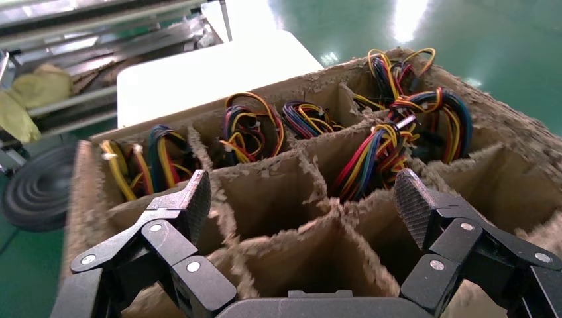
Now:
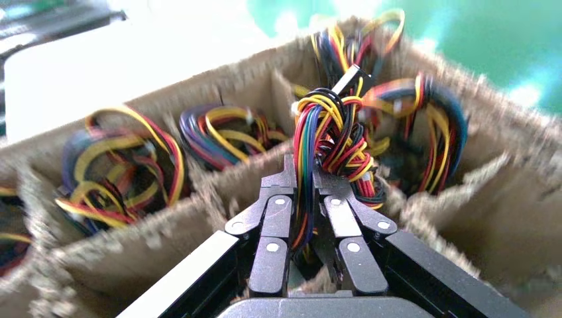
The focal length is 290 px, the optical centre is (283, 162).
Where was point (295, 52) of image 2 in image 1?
[356, 69]
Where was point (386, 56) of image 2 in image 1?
[420, 76]
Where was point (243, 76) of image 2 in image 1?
[320, 83]
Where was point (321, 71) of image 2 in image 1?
[374, 84]
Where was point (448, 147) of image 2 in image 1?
[459, 134]
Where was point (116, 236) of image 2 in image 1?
[247, 166]
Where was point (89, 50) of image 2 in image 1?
[178, 66]
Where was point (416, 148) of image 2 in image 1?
[439, 139]
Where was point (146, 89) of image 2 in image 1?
[260, 87]
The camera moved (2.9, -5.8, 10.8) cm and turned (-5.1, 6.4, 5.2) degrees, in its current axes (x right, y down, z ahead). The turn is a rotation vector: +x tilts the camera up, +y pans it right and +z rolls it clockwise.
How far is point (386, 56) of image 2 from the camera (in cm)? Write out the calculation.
Same point in image 1: (420, 76)
Lens distortion: small
With the camera's turn undone = (420, 76) rotated by (5.1, -6.4, -5.2) degrees = (377, 41)
Disparity in y = 41 − 56 = -15 px
Pixels from centre = 41 − 162 = -121 px
Depth = (focal length × move down − pixels from centre × move ahead) / disparity = (290 × (-5.8) − (-121) × 10.8) / (-15) = (-1682 − (-1306.8)) / (-15) = -375.2 / (-15) = 25.0 cm
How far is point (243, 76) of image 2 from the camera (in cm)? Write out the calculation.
Same point in image 1: (320, 83)
Lens distortion: small
With the camera's turn undone = (320, 83) rotated by (5.1, -6.4, -5.2) degrees = (279, 53)
Disparity in x = 279 − 243 = 36 px
Pixels from centre = 279 − 283 = -4 px
Depth = (focal length × move right − pixels from centre × move ahead) / disparity = (290 × 2.9 − (-4) × 10.8) / 36 = (841 − (-43.2)) / 36 = 884.2 / 36 = 24.6 cm
